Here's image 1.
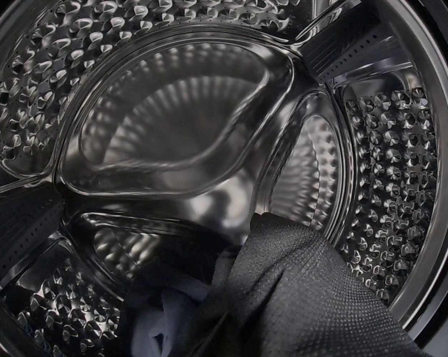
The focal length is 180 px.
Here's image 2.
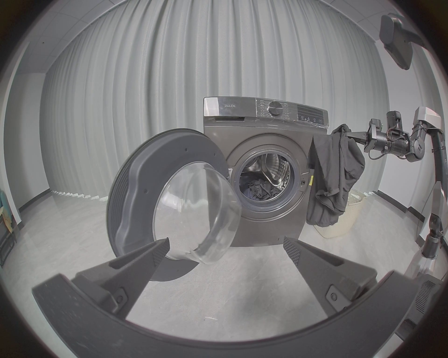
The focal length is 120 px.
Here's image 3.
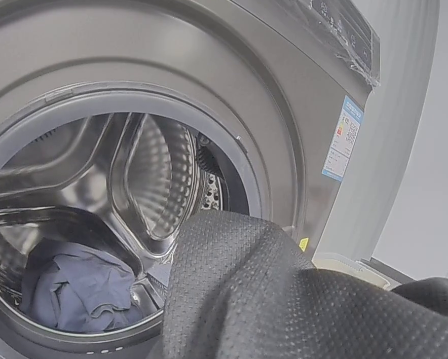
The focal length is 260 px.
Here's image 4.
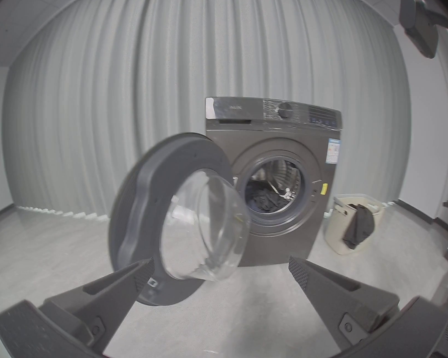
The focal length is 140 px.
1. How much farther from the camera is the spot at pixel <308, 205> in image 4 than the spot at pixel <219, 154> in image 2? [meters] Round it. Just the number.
0.21
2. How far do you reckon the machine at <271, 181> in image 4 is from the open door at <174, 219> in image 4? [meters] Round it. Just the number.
0.72
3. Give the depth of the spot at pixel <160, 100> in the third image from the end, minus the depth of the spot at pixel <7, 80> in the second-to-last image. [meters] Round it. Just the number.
0.70
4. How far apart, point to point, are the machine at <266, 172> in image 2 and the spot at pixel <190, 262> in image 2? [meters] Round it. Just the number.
0.70
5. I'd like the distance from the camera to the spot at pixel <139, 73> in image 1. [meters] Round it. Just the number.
0.23
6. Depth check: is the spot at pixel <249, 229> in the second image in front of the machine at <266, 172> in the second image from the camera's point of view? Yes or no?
Yes.
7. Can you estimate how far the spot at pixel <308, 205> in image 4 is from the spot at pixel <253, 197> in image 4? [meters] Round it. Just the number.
0.30
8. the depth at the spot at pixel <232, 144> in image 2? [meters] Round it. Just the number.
0.50
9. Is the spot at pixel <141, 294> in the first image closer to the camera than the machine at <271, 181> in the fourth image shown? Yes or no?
Yes.
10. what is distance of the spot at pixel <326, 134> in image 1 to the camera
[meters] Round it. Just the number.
0.29
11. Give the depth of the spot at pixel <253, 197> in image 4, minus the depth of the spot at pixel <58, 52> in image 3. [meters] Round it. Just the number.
0.64
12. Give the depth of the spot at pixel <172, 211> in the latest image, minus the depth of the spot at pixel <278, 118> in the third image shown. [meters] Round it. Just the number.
-0.04
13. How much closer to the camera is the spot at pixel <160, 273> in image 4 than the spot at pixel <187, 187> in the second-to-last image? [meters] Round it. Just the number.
0.38
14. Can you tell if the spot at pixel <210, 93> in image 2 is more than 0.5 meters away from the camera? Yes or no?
Yes.
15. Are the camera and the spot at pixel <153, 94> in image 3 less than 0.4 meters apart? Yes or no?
Yes.
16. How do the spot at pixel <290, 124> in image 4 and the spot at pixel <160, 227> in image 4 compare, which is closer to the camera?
spot at pixel <160, 227> in image 4
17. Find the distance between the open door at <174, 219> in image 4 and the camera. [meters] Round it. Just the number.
0.24
